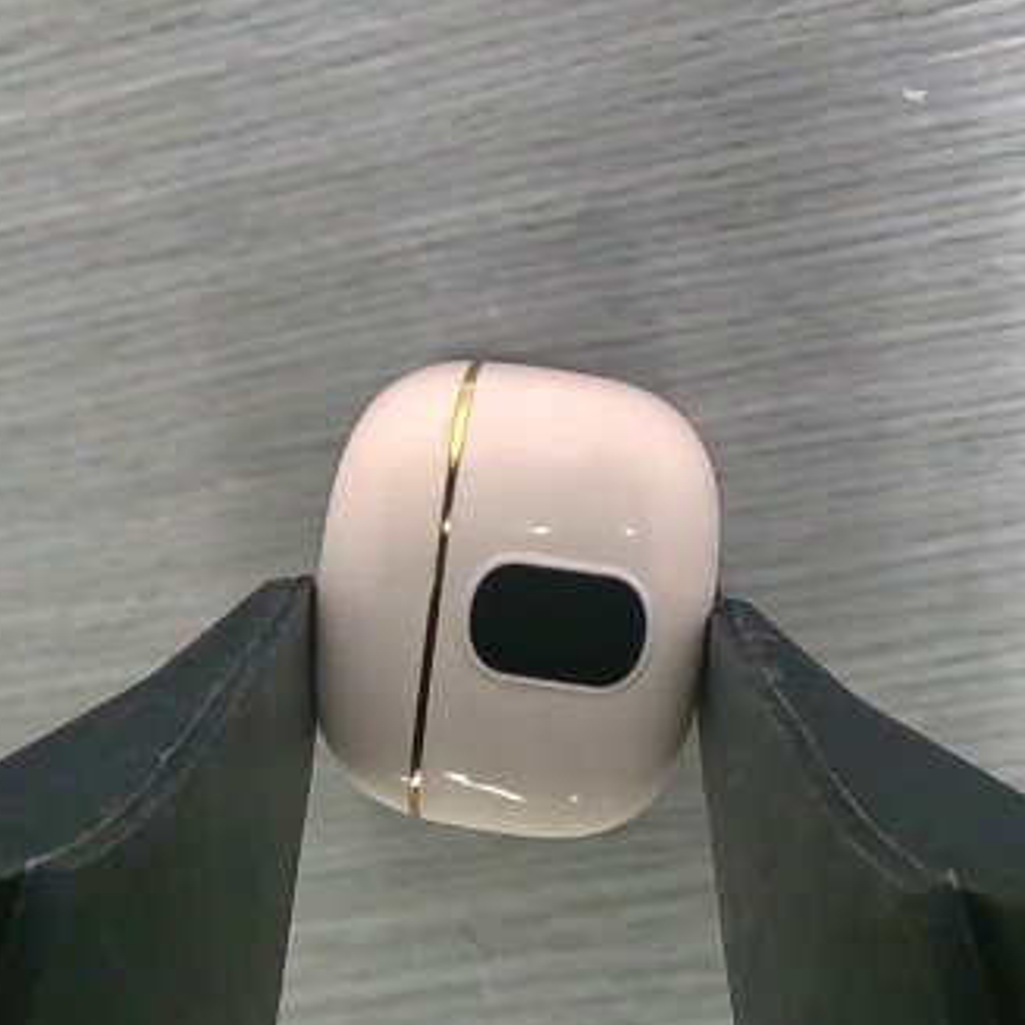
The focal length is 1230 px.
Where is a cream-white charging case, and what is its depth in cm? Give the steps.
Location: (521, 525)
Opposite edges: (476, 825), (552, 371)
Span in pixels = √((552 − 476)² + (825 − 371)²) = 460 px
Actual span ≈ 5.2 cm
Distance = focal length × actual span / span in pixels = 1230 × 5.2 / 460 = 13.9 cm
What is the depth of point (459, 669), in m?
0.133
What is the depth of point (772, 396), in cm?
15.0
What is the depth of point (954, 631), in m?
0.151
